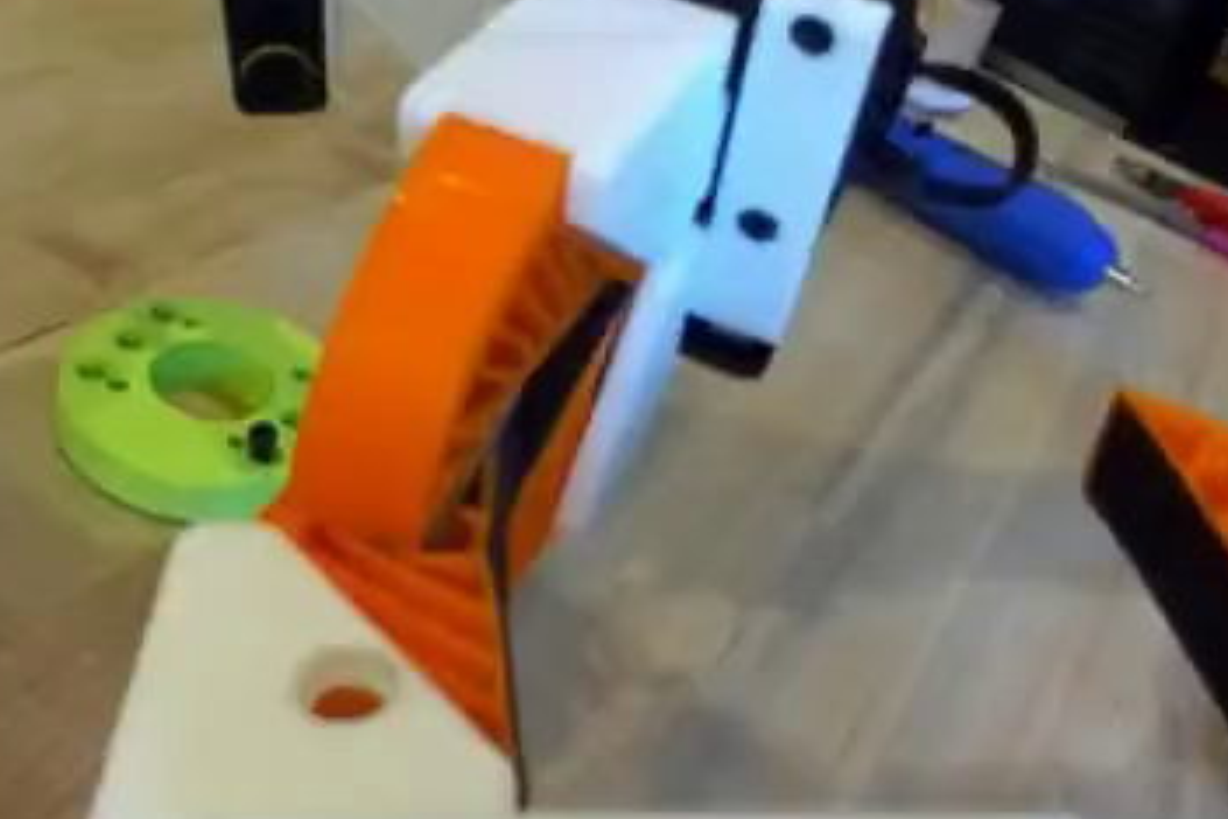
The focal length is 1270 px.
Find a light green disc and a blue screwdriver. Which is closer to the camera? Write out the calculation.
Light green disc: pixel (183, 383), depth ≈ 39.8 cm
Blue screwdriver: pixel (1037, 239), depth ≈ 63.3 cm
Compare the depths: 39.8 < 63.3
Closer to the camera: light green disc
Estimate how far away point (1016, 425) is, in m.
0.544
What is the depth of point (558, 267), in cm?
17.1
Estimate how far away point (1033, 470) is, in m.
0.520
